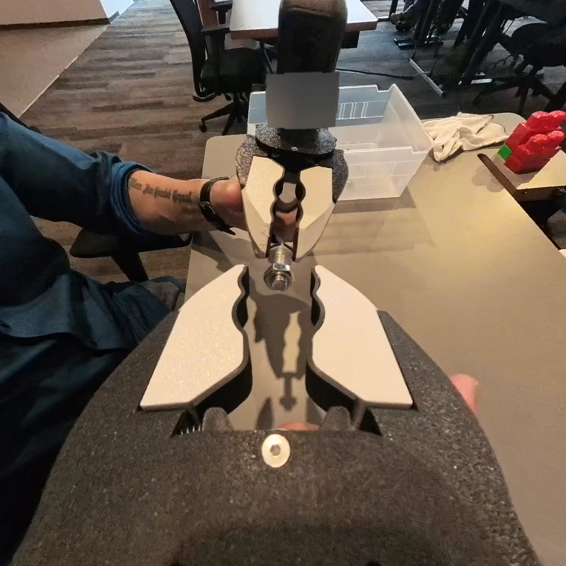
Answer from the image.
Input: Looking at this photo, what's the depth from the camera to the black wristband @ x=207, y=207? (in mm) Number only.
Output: 302
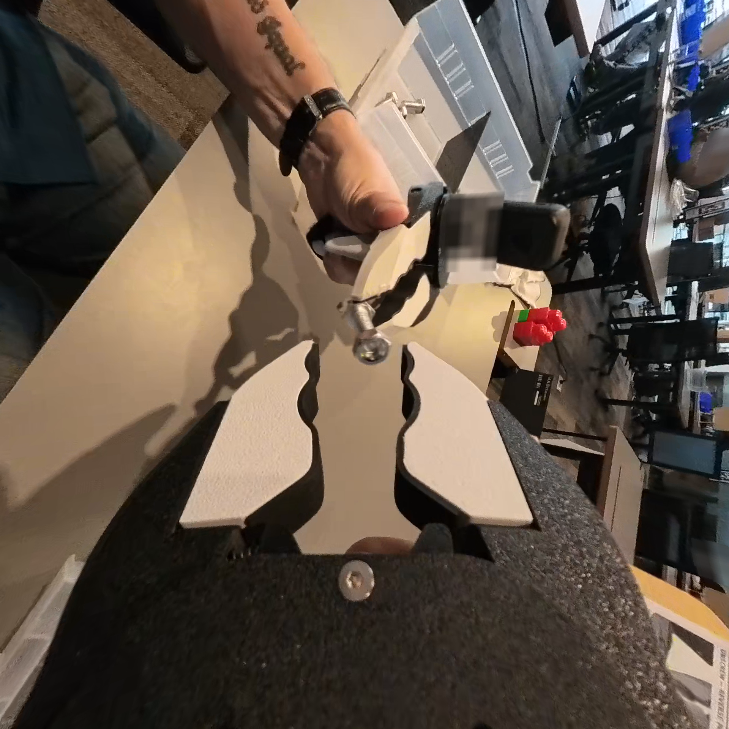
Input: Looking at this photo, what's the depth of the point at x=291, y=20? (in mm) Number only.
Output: 232
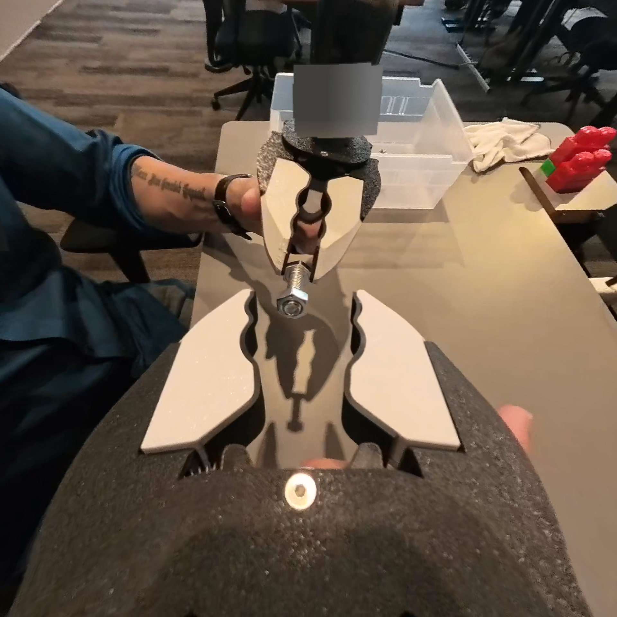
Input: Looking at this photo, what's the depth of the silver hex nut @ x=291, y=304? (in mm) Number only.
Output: 141
